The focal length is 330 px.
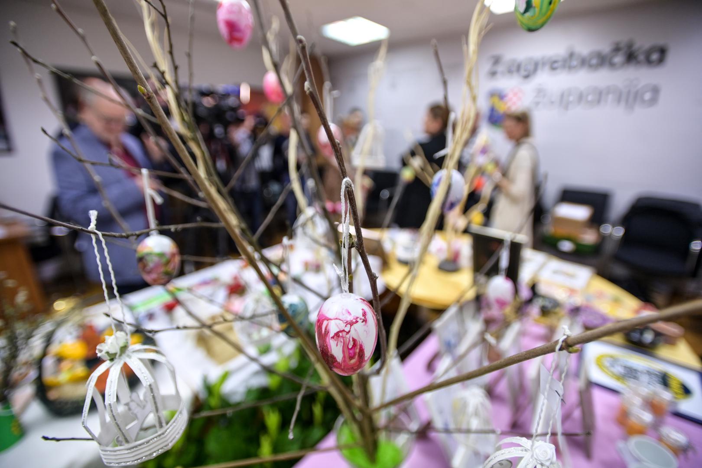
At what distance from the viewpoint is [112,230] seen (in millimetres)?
1484

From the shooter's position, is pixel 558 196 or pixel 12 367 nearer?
pixel 12 367

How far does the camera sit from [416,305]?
193 cm

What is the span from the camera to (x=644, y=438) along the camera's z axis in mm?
705

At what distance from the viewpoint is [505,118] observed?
2125mm

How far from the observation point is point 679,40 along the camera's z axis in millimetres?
2740

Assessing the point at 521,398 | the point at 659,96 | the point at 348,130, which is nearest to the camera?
the point at 521,398

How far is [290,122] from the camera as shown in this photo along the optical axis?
562 millimetres

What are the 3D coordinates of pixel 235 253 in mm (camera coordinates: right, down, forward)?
(-1282, 218, 3652)

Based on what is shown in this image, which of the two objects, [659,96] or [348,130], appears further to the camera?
[659,96]

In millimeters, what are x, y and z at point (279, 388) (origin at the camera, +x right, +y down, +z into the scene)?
(-216, 466, 993)

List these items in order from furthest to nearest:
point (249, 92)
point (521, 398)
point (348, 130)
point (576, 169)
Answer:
point (249, 92) > point (576, 169) > point (348, 130) > point (521, 398)

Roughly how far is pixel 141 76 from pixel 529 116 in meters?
2.33

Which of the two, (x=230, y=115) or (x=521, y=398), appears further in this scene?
(x=230, y=115)

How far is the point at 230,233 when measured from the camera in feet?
1.03

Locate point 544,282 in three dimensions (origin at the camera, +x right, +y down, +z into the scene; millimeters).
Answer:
(861, 214, 1466)

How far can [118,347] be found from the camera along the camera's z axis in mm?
345

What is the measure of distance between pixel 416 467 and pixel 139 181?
5.30ft

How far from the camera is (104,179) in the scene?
1.50 metres

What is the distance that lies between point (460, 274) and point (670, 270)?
1.94 metres

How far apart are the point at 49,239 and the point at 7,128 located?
120cm

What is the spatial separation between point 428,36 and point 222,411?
4.85 meters

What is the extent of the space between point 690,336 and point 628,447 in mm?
2285
